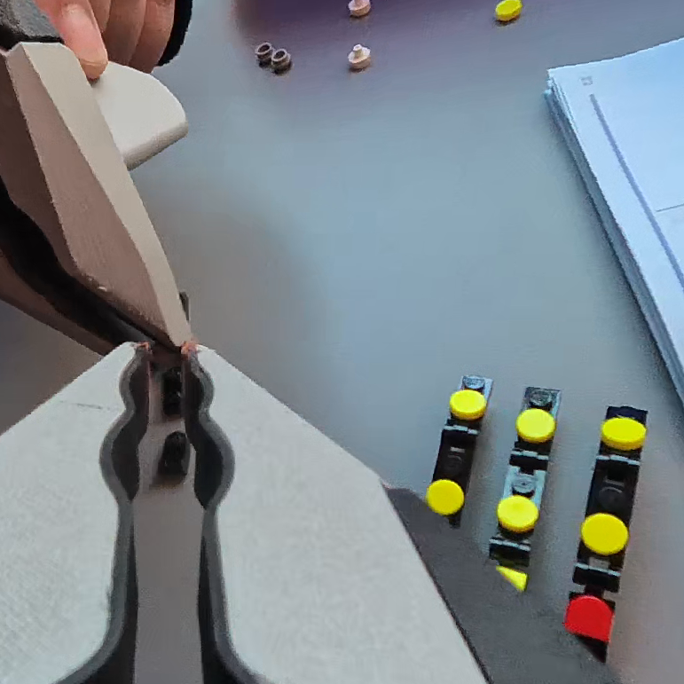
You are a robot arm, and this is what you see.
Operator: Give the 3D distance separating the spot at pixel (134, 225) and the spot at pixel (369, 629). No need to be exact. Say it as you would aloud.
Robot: Ten centimetres
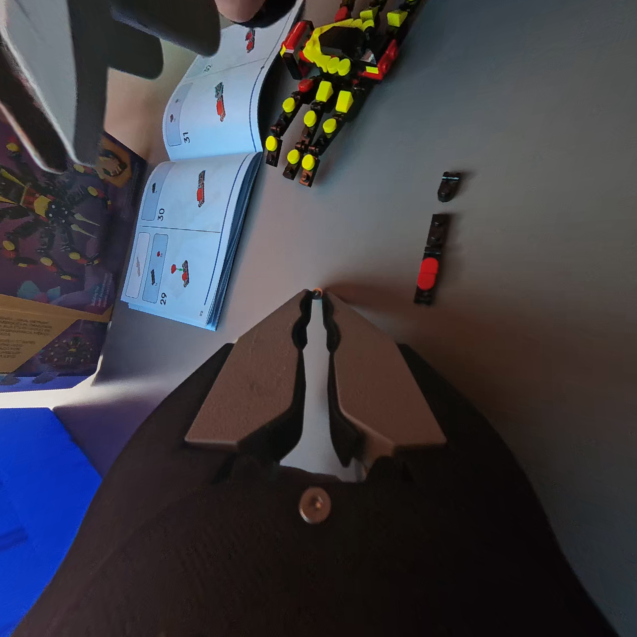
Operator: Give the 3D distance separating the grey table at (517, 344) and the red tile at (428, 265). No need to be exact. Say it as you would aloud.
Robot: Five centimetres
